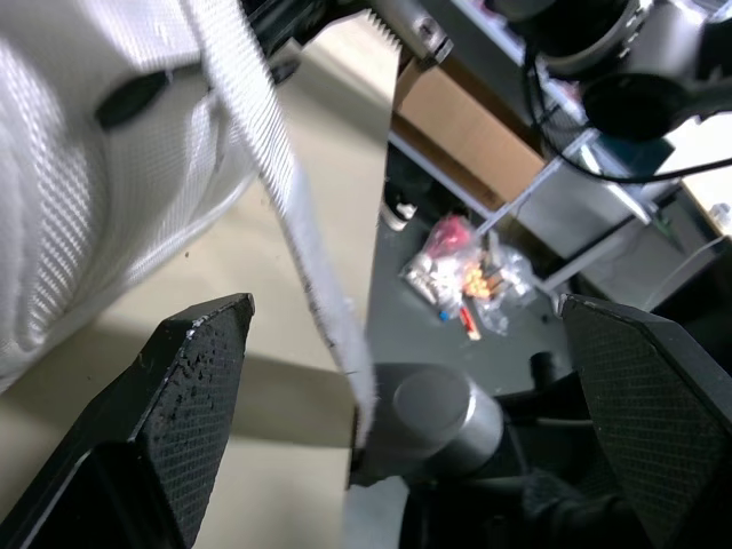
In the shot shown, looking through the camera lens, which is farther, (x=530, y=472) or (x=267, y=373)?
(x=530, y=472)

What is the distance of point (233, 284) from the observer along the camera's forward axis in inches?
5.52

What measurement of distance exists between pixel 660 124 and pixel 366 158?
18.5 centimetres

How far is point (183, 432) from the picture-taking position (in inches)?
2.63

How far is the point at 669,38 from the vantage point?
0.252m

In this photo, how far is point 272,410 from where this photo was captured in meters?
0.125

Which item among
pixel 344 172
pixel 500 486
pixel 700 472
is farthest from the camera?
pixel 500 486

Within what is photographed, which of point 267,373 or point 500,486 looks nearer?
point 267,373

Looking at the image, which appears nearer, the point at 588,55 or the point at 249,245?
the point at 249,245

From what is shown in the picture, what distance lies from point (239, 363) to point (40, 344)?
37 millimetres

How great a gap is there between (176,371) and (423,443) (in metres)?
0.284

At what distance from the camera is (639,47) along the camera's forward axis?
255 mm

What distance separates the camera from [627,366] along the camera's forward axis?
0.077m

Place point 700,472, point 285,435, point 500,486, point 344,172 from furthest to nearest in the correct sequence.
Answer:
point 500,486 → point 344,172 → point 285,435 → point 700,472

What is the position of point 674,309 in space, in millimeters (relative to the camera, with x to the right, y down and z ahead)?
(292, 34, 425)

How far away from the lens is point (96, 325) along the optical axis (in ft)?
0.337

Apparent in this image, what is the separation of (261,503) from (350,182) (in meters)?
0.160

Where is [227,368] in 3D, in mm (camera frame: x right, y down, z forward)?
(-27, 18, 85)

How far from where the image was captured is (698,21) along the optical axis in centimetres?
25.4

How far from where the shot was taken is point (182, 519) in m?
0.065

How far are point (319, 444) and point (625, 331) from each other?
0.086 m

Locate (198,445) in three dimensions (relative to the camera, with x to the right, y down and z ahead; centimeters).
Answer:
(-2.7, 2.7, 7.1)

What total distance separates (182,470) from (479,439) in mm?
300
